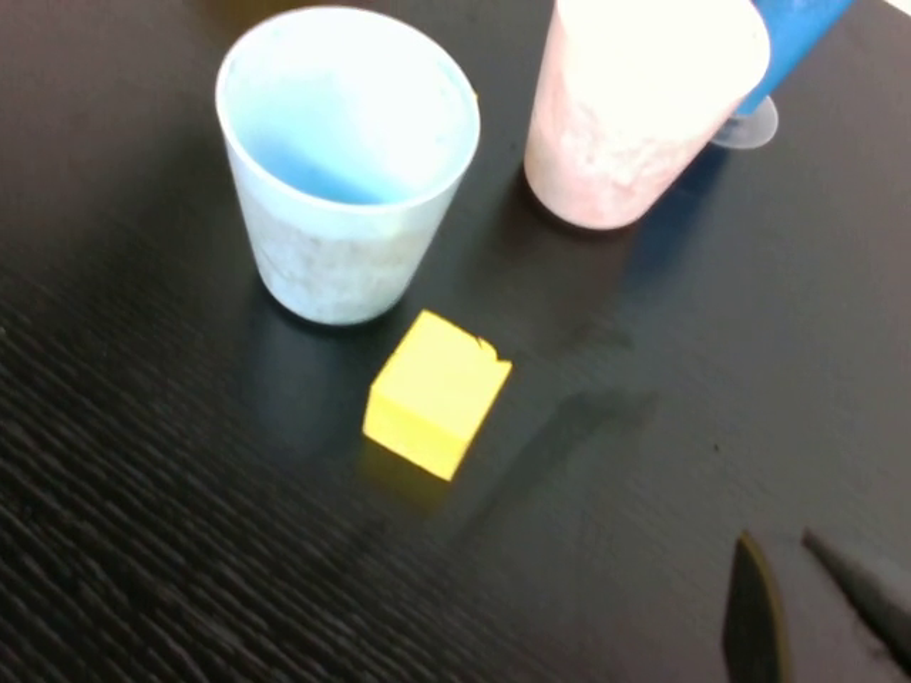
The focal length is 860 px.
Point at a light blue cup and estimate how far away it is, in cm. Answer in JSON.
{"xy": [349, 117], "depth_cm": 31.4}
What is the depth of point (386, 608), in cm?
28.7
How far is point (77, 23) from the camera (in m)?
0.382
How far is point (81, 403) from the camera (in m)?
0.299
